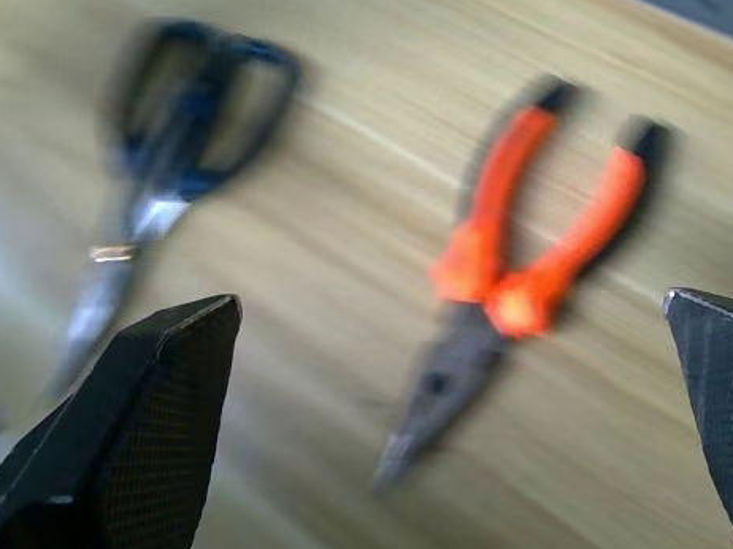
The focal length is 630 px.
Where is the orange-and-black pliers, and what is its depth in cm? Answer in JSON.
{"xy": [502, 308], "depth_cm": 21.3}
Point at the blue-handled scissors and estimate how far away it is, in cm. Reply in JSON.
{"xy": [188, 70], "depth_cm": 27.9}
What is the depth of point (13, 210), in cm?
28.8
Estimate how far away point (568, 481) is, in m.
0.206
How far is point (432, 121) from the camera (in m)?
0.247
